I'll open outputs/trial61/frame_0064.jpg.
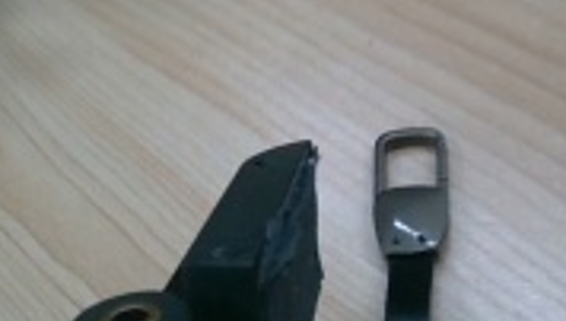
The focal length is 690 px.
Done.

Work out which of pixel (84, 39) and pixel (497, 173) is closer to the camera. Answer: pixel (497, 173)
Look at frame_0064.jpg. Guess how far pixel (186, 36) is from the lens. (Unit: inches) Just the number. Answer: 10
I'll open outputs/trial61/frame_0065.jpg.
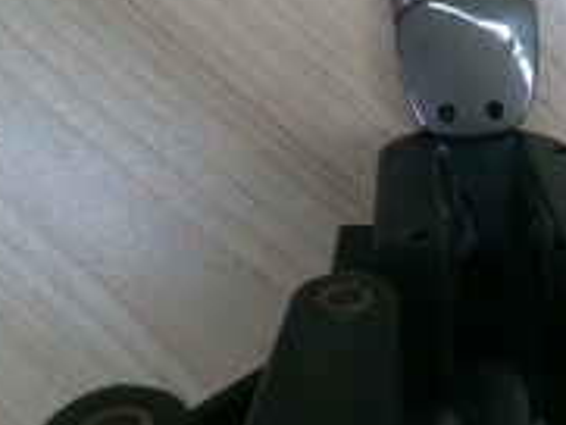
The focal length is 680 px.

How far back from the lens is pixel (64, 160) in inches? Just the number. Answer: 5
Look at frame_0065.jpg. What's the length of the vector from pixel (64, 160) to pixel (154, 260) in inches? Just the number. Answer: 1
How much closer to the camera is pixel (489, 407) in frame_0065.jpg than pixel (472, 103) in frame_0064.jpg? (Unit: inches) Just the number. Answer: 5
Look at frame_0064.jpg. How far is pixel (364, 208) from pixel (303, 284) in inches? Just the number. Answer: 4
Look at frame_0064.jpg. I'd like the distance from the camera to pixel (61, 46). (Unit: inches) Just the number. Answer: 11
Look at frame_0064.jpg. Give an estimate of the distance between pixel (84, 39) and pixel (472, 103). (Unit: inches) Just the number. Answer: 6
